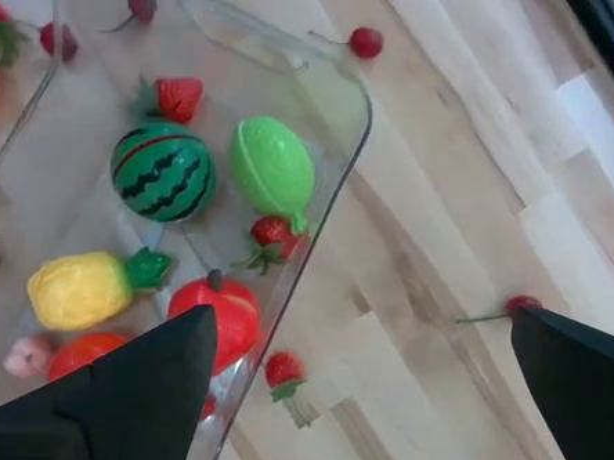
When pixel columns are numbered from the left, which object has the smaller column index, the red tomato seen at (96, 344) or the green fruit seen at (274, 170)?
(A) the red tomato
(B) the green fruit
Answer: A
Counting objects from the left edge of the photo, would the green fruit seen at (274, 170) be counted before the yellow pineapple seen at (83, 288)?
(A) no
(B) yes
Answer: A
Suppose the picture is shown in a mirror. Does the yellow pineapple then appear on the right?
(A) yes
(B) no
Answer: A
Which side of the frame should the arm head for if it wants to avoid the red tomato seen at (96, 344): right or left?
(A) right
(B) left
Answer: A
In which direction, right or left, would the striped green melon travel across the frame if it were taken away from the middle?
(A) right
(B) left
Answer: B
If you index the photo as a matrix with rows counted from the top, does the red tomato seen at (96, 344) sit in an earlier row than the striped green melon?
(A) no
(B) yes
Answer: A
